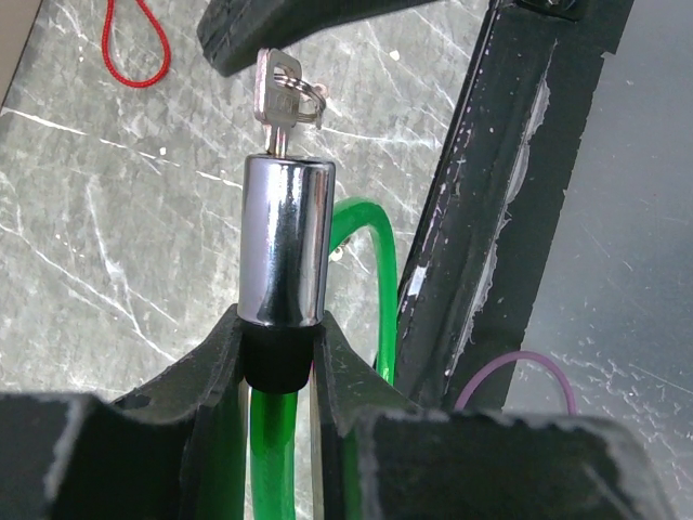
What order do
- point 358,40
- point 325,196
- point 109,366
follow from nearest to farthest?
point 325,196 → point 109,366 → point 358,40

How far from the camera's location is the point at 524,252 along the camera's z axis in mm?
462

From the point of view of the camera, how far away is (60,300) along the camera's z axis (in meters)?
0.416

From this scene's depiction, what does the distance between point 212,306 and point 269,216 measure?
0.350 meters

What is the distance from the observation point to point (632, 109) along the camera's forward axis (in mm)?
483

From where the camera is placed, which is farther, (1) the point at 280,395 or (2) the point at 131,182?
(2) the point at 131,182

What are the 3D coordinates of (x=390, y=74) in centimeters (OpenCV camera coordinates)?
(4.2, -18.2, 46.3)

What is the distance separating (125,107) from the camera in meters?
0.433

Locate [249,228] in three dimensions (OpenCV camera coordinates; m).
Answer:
(-0.022, -0.007, 0.106)

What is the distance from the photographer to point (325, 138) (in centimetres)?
45.2

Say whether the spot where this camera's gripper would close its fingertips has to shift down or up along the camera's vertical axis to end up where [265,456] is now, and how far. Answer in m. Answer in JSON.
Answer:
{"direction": "down", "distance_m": 0.032}

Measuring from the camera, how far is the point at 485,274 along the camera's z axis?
0.456 metres

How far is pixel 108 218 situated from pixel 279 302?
384mm

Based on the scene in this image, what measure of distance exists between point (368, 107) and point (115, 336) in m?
0.326

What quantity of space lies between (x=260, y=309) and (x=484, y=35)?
1.517ft

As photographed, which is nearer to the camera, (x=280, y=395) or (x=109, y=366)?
(x=280, y=395)

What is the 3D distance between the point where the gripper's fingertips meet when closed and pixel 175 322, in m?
0.315

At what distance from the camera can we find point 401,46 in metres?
0.466

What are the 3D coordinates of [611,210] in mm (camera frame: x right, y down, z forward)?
(255, -48, 474)

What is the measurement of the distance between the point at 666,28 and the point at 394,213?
0.331 meters

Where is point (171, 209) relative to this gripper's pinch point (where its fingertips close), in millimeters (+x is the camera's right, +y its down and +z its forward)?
(-148, -66, 284)

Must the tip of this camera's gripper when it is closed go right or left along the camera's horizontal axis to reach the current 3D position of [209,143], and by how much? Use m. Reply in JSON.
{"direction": "left", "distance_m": 0.113}

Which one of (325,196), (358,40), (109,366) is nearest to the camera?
(325,196)

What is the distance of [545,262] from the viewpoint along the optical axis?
1.522 ft

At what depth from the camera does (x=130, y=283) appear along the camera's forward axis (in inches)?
16.70

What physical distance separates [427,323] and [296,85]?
36.9 cm
